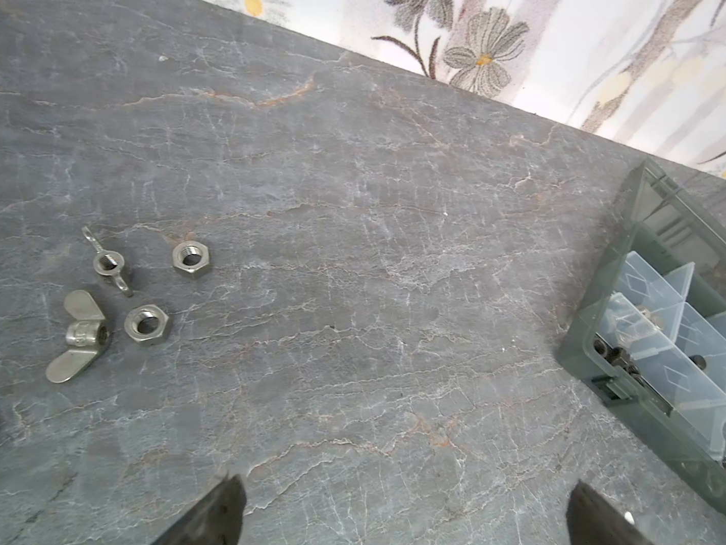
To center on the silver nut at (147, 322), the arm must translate left.
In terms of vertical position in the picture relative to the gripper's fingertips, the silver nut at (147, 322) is further up.
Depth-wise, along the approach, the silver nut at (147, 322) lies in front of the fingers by 5.9 inches.
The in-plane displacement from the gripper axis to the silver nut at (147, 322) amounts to 7.1 inches left and 1.2 inches down.
